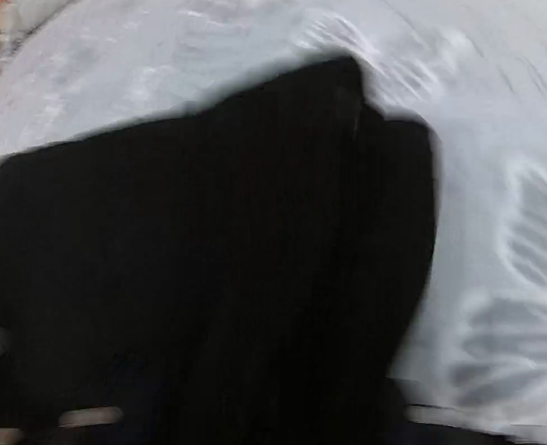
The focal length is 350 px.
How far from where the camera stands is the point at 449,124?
0.484 ft

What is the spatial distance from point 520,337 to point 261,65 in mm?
211

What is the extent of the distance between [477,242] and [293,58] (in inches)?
6.23

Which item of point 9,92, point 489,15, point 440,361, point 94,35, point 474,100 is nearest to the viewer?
point 440,361

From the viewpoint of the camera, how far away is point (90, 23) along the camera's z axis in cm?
49.5

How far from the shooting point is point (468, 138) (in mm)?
141

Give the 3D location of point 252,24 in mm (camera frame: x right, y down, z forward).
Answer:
(-15, -161, 249)

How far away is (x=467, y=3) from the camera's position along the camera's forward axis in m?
0.182

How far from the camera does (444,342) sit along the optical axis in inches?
4.30

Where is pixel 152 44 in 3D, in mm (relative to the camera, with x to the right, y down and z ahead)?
(-120, -185, 306)

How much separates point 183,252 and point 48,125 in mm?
323

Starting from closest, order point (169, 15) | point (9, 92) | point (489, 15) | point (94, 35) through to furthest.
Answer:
point (489, 15) → point (169, 15) → point (94, 35) → point (9, 92)

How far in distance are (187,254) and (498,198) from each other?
0.438ft

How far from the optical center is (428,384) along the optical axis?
105 millimetres

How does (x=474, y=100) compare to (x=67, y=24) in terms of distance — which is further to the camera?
(x=67, y=24)

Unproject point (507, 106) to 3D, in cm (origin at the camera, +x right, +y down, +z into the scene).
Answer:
(11.8, -6.2, 14.0)

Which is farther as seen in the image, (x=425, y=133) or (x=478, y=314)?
(x=425, y=133)

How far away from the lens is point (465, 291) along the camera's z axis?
114mm

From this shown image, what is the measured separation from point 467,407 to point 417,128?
0.122 meters

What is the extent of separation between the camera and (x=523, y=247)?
112 mm

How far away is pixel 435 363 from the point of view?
107mm

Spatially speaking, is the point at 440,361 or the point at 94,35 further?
the point at 94,35

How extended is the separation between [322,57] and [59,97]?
1.133 ft
